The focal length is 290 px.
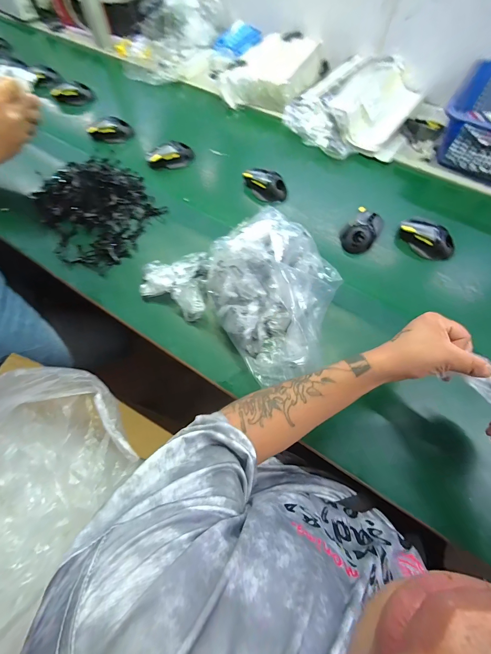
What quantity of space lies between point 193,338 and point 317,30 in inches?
36.60

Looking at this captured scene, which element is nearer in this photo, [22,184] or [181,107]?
[22,184]

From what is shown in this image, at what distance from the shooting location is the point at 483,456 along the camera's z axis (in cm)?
44.9

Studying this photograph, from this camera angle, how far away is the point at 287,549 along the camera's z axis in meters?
0.22

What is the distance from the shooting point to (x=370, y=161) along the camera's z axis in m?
0.75

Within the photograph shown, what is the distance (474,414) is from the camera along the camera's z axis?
18.25 inches

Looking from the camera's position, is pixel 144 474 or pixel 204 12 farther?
pixel 204 12

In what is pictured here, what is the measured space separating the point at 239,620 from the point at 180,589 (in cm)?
3.8

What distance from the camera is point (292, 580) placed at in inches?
7.85

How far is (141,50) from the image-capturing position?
2.841 ft

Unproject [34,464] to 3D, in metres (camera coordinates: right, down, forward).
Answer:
(-0.394, 0.257, 0.549)

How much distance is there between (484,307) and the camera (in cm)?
100.1

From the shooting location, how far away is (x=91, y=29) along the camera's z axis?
0.92 meters

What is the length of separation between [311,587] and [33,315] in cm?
86.2

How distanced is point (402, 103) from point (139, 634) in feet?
3.47

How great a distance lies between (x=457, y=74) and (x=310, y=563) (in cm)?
120.7

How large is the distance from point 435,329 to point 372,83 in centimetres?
74.4

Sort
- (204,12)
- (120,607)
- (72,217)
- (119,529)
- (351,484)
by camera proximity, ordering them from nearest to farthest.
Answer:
1. (120,607)
2. (119,529)
3. (351,484)
4. (72,217)
5. (204,12)

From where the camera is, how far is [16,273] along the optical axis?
0.87 m

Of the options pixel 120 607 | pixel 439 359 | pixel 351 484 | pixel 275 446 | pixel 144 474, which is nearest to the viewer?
pixel 120 607

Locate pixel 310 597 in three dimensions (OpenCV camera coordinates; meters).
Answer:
(0.041, 0.172, 0.187)

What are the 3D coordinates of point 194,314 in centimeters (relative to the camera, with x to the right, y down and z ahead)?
(-9.5, -2.3, 55.4)

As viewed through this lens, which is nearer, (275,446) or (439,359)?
(439,359)
